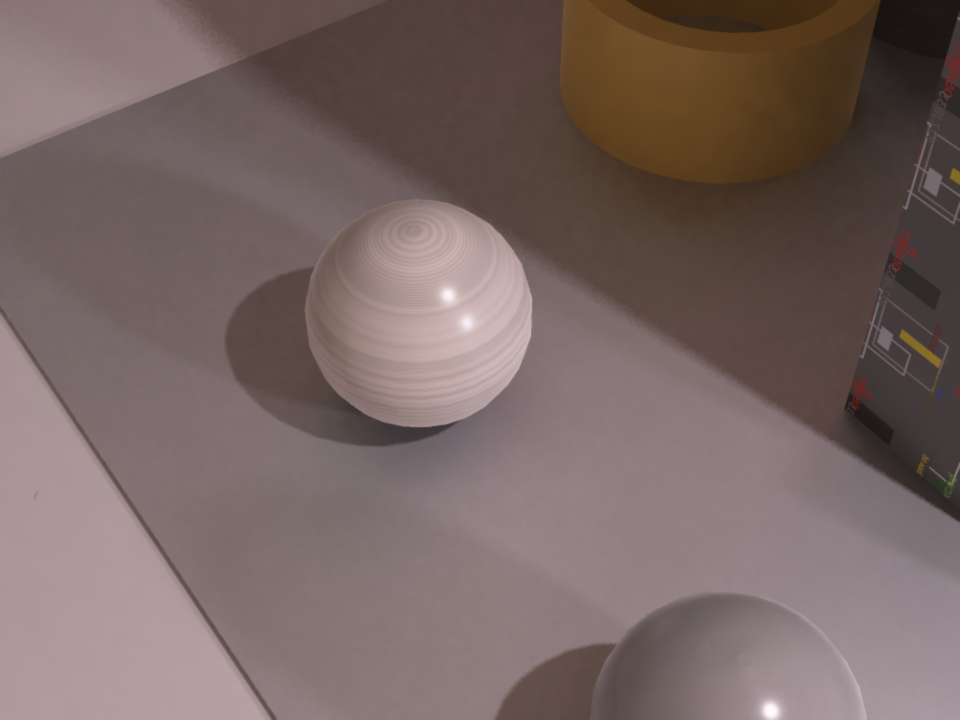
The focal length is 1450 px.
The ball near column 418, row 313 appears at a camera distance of 13.1 in.
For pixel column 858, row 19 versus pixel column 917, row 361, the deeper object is pixel column 858, row 19.
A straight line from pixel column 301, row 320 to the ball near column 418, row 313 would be 2.9 in long.
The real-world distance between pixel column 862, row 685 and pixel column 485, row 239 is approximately 5.3 in.
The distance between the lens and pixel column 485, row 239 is 13.7 in.
